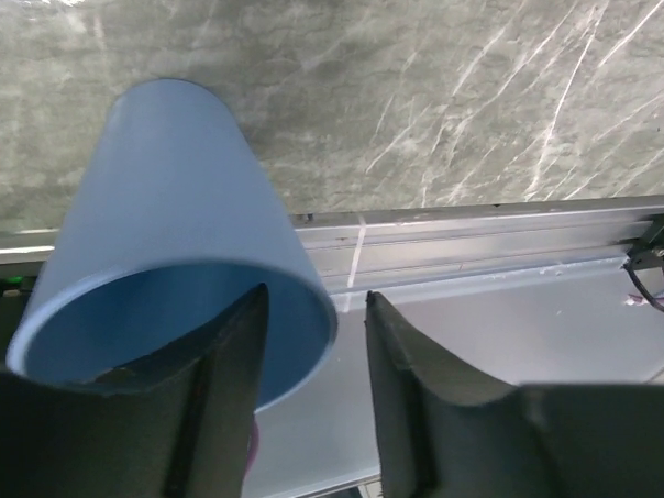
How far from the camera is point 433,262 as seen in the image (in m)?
0.341

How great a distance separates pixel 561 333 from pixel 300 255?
1.634 feet

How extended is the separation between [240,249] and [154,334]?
8.1cm

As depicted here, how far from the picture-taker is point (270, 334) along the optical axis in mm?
161

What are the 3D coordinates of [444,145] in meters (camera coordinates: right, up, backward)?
(0.070, 0.064, -0.265)

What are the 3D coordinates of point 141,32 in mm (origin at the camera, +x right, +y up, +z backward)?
(-78, 89, -175)

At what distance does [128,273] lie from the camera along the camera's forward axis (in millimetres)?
91

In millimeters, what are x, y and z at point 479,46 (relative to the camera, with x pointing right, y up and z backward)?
(78, 107, -224)

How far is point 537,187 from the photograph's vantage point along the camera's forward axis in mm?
319

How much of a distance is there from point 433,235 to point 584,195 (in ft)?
0.443

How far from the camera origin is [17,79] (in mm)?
173

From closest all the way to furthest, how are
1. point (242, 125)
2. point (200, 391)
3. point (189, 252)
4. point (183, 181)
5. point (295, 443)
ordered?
point (200, 391) < point (189, 252) < point (183, 181) < point (242, 125) < point (295, 443)

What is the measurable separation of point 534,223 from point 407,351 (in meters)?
0.300

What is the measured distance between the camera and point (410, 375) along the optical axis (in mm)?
76

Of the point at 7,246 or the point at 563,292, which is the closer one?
the point at 7,246

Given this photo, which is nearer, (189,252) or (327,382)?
(189,252)

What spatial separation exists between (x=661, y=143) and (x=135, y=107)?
0.368 meters

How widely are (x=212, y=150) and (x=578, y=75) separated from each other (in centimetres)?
23.2

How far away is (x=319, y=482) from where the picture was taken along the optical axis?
2.068ft

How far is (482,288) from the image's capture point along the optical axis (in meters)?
0.390

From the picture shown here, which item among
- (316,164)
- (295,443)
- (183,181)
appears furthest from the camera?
(295,443)

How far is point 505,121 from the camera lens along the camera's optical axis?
266 millimetres

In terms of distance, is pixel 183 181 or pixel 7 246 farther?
pixel 7 246
